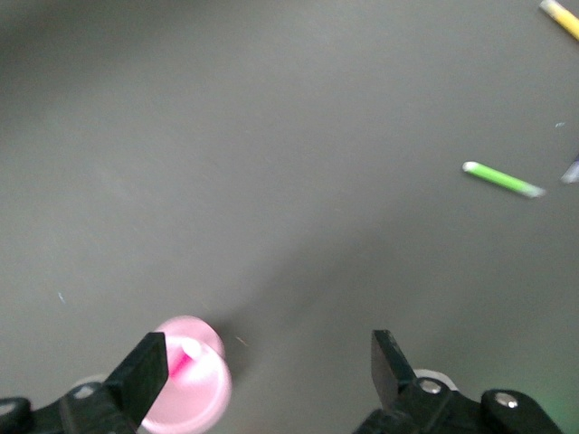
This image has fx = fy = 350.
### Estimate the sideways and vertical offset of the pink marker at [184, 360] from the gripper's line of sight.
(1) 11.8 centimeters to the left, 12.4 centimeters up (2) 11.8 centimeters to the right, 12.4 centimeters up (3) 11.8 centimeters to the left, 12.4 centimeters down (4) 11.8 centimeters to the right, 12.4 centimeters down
(3) 11.8 centimeters to the left, 12.4 centimeters down

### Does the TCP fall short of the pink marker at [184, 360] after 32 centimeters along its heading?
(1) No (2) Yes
(1) No

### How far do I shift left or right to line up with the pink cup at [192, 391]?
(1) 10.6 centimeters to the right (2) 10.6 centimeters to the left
(2) 10.6 centimeters to the left

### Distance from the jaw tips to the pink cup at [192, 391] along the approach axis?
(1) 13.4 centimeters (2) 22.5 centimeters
(2) 22.5 centimeters

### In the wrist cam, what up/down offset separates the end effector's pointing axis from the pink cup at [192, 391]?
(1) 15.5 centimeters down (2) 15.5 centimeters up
(1) 15.5 centimeters down

